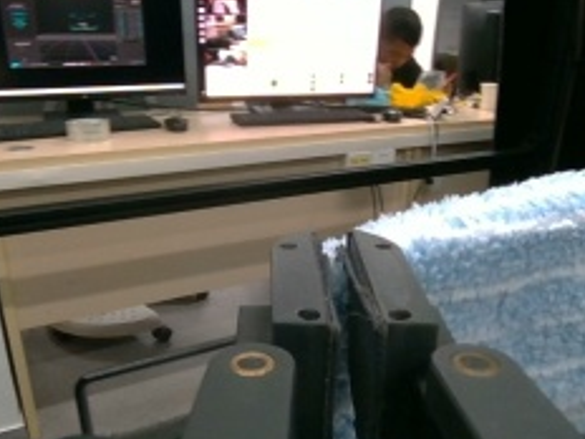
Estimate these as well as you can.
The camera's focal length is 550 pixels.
Relative to the spot at <39, 182>, the spot at <170, 230> is further back by 0.24 meters.
The z-distance from the camera to the spot at <313, 248> is 0.11 meters.
Along the viewing axis, the spot at <397, 117> lies beyond the towel at <545, 273> by 1.60 meters.
From the camera's viewpoint, the farther of the spot at <26, 288> and the spot at <137, 29> is the spot at <137, 29>.
Measured in 3D, the distance from the spot at <228, 21> to the towel at <545, 273> is 1.65 meters.
The camera is separated from the spot at <228, 21> by 1.65 meters.
